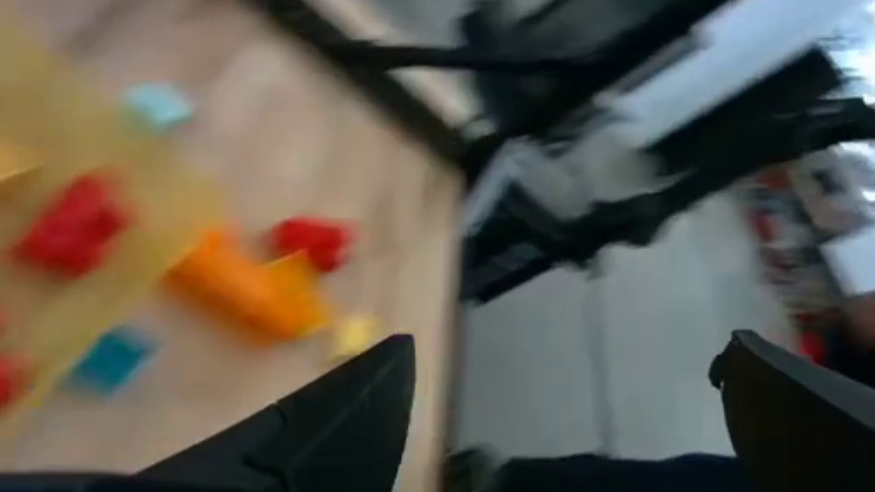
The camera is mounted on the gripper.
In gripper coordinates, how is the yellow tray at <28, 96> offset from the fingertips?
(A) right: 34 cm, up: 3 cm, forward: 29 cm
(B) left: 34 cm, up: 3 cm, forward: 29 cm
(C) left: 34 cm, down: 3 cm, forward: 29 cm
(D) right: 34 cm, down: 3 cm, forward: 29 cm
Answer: (B)
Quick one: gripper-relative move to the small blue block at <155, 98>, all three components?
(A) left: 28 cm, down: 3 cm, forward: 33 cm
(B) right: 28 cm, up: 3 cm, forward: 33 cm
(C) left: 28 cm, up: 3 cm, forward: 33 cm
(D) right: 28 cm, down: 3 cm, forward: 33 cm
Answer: (C)
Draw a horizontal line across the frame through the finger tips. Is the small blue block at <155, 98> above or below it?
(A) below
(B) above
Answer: (B)
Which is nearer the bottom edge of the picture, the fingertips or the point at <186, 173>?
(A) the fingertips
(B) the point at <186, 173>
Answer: (A)
